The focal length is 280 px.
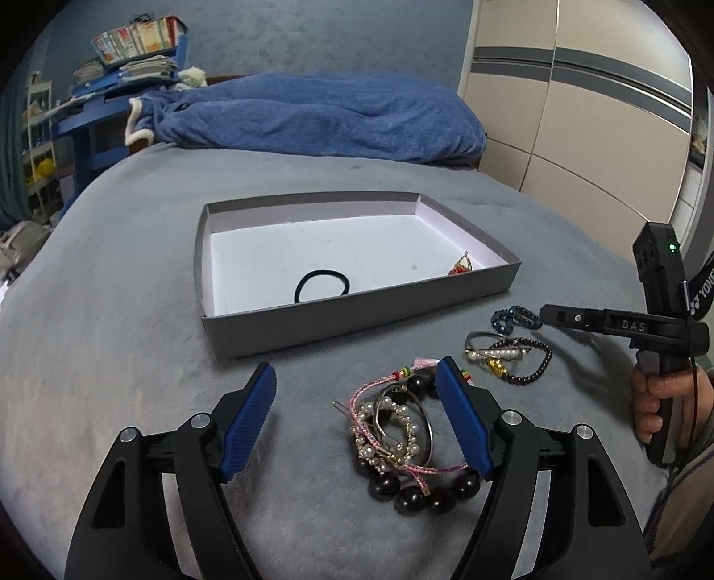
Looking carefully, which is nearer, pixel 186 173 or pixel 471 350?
pixel 471 350

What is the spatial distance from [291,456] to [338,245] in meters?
0.215

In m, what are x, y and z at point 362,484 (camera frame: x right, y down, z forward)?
(0.003, 0.090, 0.108)

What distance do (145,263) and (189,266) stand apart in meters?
0.055

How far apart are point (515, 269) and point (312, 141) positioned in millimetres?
822

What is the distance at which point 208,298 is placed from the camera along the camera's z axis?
176mm

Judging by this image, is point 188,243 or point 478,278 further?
point 188,243

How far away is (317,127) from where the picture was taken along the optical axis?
81.3 cm

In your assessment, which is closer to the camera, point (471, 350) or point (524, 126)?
point (471, 350)

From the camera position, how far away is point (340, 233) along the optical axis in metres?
0.307

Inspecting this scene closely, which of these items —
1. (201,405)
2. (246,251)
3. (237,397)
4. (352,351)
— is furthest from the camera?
(246,251)

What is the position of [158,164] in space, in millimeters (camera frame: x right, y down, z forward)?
(-499, -329, 499)

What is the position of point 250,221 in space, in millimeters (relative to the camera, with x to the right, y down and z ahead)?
(-121, -83, 286)

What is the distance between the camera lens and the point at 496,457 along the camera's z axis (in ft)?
0.198

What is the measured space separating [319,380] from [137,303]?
0.165 metres

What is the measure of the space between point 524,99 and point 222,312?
1.871m

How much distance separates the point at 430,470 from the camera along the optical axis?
98 millimetres

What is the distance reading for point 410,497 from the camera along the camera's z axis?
0.317ft

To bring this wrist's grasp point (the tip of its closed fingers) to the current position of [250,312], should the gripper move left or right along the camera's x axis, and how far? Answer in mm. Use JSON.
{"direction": "left", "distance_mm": 56}

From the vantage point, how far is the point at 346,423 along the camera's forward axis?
0.135 metres

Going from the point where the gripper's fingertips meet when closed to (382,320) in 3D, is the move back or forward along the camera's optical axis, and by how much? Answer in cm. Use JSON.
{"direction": "forward", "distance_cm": 6.2}

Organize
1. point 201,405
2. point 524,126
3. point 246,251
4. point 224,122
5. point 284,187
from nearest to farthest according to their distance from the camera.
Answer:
point 201,405 < point 246,251 < point 284,187 < point 224,122 < point 524,126

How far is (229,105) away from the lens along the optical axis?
716mm

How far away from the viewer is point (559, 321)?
0.191 meters

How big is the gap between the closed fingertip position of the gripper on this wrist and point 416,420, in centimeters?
5.0

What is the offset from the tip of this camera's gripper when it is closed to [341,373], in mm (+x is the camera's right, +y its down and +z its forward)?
(-9, 12, 31)

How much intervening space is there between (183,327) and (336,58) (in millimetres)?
1847
